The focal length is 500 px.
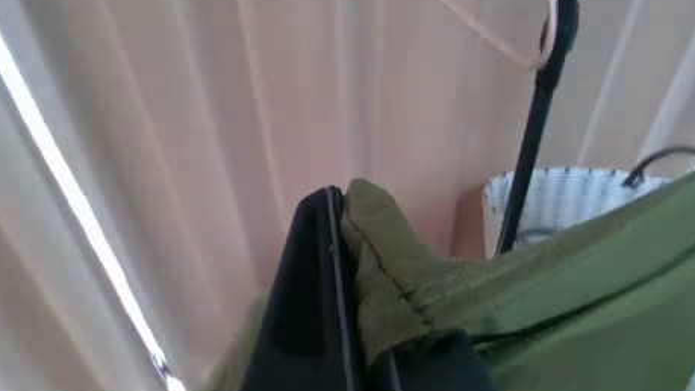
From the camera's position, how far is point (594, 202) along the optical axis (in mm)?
949

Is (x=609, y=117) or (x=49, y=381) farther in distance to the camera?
(x=609, y=117)

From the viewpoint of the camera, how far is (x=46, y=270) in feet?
2.323

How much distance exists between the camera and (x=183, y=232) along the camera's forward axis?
0.768 meters

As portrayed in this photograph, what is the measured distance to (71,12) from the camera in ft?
1.725

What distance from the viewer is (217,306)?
0.888 m

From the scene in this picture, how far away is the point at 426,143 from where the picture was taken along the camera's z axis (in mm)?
868

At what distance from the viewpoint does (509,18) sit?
0.787 meters

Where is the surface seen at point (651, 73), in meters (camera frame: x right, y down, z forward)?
(0.583, -0.234, 1.025)

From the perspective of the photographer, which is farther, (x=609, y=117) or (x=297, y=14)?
(x=609, y=117)

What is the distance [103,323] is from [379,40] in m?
0.623

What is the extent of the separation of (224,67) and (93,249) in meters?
0.323

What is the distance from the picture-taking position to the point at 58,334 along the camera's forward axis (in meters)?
0.810

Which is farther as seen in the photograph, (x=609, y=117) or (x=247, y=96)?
(x=609, y=117)

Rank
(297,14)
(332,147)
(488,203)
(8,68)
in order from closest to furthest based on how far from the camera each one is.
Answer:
(8,68)
(297,14)
(332,147)
(488,203)

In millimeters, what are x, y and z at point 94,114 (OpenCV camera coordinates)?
(-307, -99, 585)

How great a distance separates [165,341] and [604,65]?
0.937 m

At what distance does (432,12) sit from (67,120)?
19.77 inches

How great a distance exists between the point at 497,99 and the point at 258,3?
45.6 centimetres

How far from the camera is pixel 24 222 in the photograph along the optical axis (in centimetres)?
64.0

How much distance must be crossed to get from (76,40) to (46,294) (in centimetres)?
43.7

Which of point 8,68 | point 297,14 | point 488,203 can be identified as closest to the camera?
point 8,68

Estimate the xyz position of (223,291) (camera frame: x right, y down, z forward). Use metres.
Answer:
(-0.225, 0.172, 0.876)
